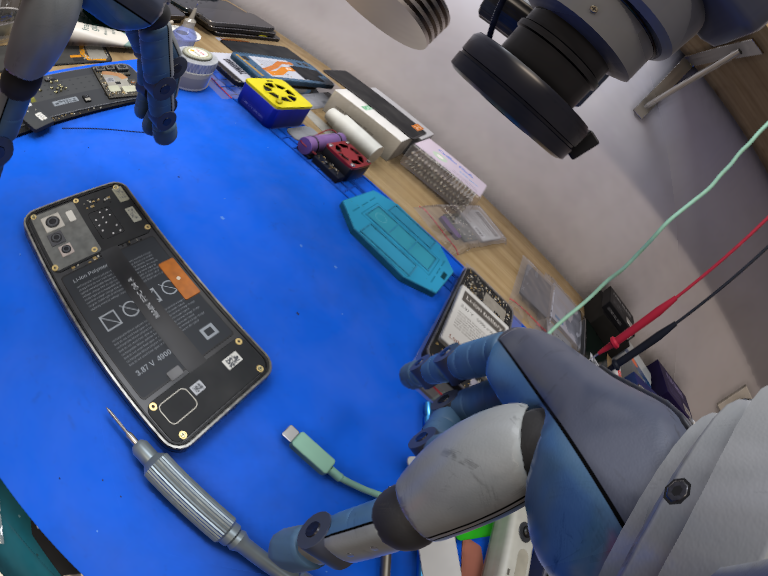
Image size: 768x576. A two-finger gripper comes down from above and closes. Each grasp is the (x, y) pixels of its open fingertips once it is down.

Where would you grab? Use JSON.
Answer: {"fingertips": [[63, 335], [193, 264]]}

